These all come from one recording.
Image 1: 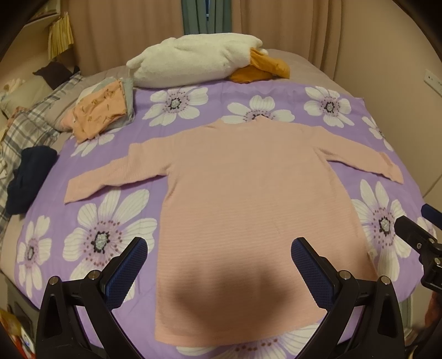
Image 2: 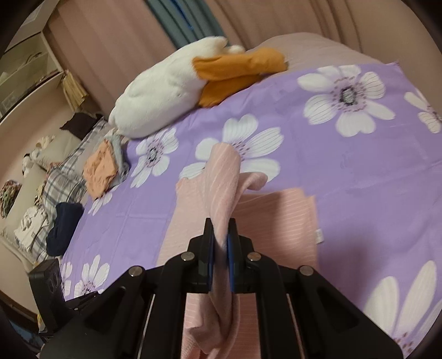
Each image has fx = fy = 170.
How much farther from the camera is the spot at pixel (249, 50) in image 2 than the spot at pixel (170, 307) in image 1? 65.0 cm.
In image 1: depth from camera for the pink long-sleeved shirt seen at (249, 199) About 30.5 cm.
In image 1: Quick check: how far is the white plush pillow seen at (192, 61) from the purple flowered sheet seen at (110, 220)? About 53.2 cm.
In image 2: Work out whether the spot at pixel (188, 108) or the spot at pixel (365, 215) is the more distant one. The spot at pixel (188, 108).
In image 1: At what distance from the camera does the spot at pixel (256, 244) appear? About 25.5 cm.
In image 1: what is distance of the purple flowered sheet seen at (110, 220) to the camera About 29.1 cm.
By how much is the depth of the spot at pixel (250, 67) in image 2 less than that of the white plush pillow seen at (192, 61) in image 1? 7.7 cm.
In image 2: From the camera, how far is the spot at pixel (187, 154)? About 44.8 cm.
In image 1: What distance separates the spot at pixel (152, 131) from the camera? About 47.2 cm.
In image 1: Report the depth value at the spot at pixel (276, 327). About 17.2 cm.
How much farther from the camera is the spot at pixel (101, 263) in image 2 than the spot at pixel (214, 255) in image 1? 7.8 cm.
